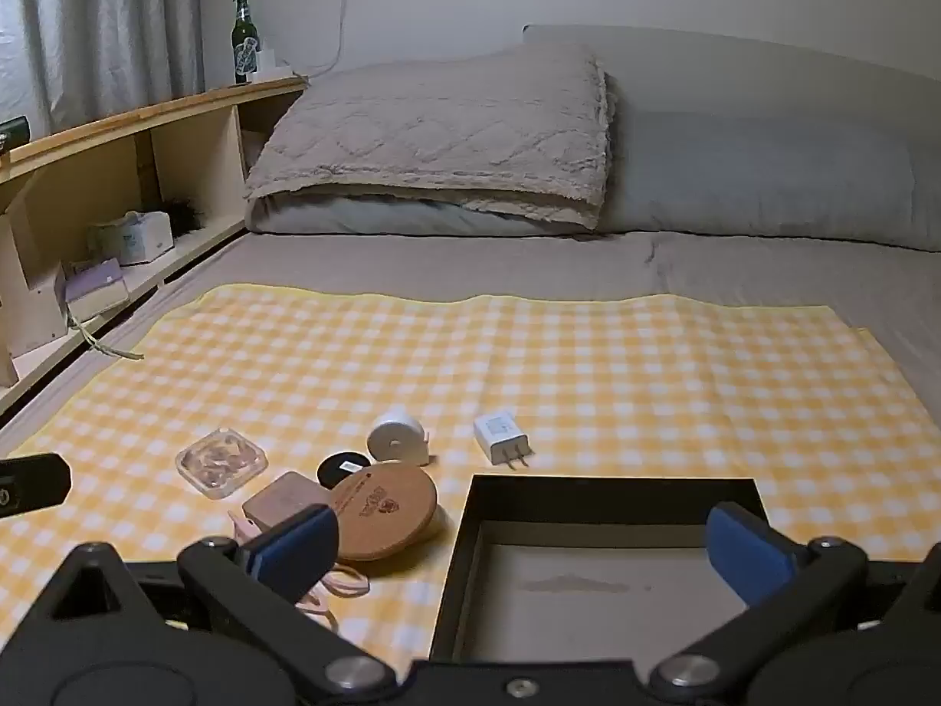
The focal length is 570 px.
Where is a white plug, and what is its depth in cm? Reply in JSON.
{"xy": [500, 438], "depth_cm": 50.3}
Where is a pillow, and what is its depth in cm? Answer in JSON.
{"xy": [704, 175], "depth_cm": 104.3}
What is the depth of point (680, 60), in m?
1.185
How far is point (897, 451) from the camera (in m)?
0.481
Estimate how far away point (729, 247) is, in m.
0.995
